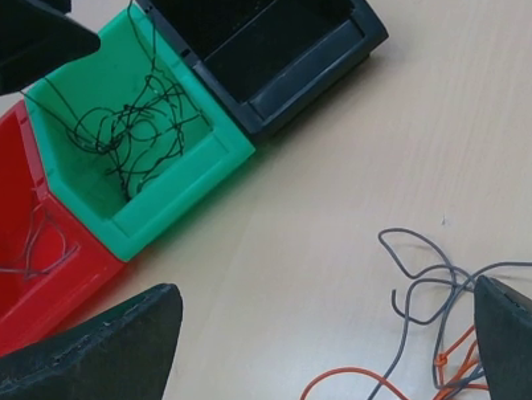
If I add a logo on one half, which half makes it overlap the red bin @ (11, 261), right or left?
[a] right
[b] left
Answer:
[b] left
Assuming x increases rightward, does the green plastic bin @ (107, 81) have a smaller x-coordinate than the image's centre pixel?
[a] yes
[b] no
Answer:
[a] yes
